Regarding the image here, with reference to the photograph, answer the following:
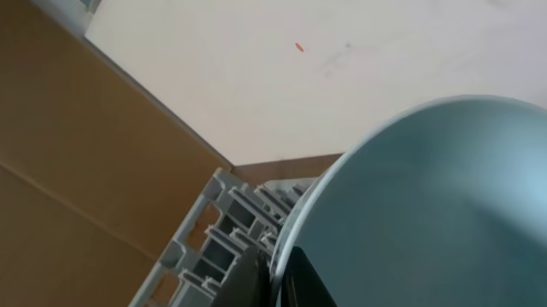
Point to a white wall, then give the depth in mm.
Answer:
(300,42), 361 mm

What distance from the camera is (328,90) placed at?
1.299ft

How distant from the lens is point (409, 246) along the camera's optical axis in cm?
13.0

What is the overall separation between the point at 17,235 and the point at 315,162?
0.424 metres

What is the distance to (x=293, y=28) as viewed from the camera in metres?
0.349

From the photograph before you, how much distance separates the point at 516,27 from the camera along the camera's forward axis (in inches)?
9.87

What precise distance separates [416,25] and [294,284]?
27.2 centimetres

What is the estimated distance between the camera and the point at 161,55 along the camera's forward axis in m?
0.501

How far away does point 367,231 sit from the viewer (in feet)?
0.403

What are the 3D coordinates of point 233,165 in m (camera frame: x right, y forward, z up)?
(-0.076, 0.688, -0.022)

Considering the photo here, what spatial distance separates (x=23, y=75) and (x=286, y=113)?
1.241ft

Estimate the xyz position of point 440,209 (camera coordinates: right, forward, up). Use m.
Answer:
(0.060, 0.130, -0.020)

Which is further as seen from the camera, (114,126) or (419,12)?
(114,126)

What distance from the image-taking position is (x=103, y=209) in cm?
55.4

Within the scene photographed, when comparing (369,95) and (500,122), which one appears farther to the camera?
(369,95)

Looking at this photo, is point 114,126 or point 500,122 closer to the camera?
point 500,122

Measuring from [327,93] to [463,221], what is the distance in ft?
0.930

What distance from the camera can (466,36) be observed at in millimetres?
273
